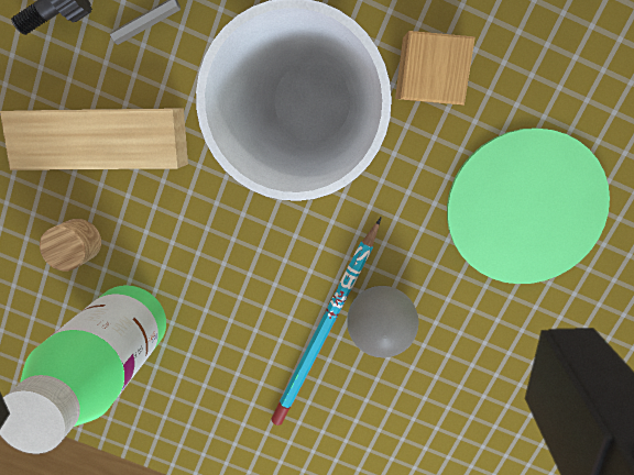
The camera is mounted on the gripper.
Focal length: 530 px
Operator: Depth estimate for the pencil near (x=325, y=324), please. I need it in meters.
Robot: The camera is 0.310 m from the pencil near (x=325, y=324).
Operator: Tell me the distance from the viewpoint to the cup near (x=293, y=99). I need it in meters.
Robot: It's roughly 0.282 m from the lens.
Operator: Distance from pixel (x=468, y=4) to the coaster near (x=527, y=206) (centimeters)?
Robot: That's roughly 11.0 cm.
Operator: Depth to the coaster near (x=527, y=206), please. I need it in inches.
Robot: Estimated at 11.4 in.
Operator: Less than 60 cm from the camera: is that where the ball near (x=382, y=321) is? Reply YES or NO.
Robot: YES.
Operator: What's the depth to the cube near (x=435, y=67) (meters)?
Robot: Close to 0.249 m.
